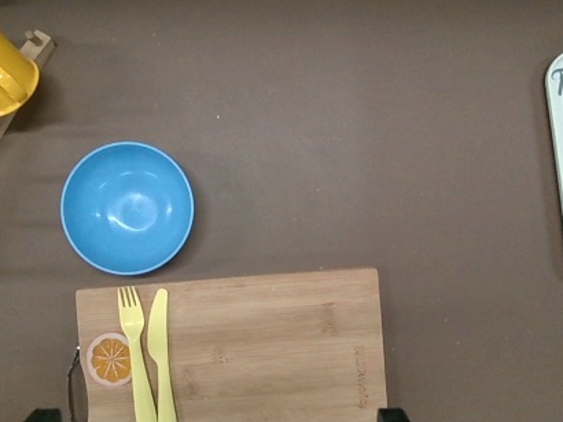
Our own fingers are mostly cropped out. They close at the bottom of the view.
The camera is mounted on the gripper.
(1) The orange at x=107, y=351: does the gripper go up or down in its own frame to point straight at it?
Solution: down
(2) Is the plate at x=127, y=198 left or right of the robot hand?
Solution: left
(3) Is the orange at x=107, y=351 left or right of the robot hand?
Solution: left
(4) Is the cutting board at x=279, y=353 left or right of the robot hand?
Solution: right
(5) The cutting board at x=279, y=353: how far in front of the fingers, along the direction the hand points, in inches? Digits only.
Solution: 16.0
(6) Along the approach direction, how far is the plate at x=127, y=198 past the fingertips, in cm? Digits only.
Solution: 42.3
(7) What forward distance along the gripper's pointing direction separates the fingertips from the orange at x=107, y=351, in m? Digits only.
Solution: 0.402
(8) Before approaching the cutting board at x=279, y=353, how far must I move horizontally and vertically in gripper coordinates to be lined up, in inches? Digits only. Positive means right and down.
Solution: [1.5, 4.7]
